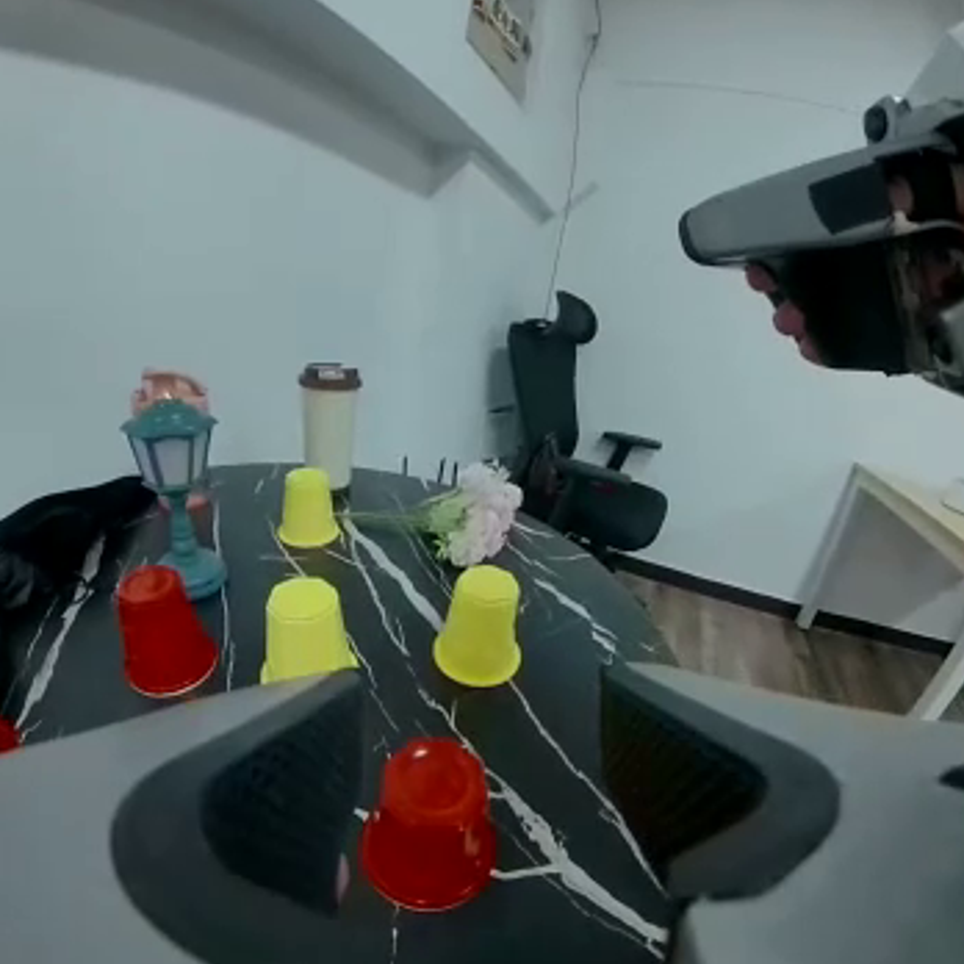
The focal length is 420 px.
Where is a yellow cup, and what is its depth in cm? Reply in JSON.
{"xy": [477, 652], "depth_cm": 30.8}
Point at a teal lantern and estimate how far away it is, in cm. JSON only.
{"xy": [170, 433], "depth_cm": 29.5}
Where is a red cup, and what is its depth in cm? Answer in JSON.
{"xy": [170, 652], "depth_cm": 24.4}
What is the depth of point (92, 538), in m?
0.369
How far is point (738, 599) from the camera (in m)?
1.648
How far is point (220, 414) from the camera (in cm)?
68.4
